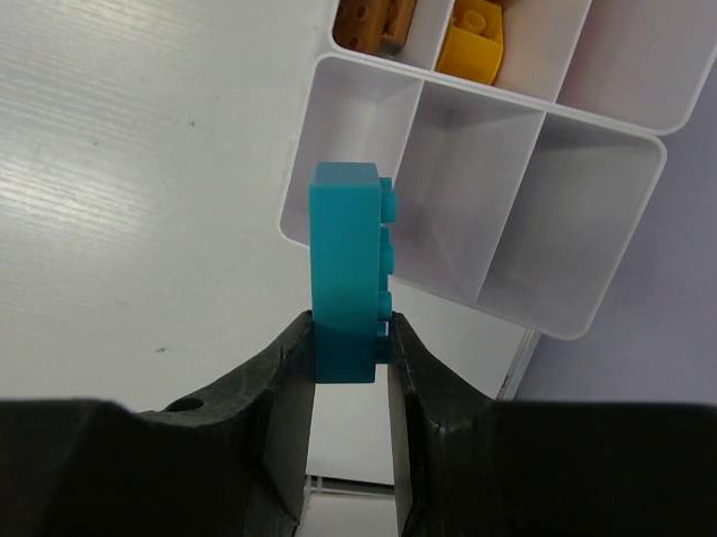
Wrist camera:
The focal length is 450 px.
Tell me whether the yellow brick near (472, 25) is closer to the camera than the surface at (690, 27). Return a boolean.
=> false
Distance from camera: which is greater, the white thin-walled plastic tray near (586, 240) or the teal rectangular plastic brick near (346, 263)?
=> the white thin-walled plastic tray
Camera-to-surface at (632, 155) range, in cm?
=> 19.4 cm
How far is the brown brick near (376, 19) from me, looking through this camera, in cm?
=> 24.0 cm
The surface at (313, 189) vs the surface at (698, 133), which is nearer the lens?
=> the surface at (313, 189)
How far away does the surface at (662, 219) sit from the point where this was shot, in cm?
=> 31.0 cm
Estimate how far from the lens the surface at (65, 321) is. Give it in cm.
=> 30.0 cm
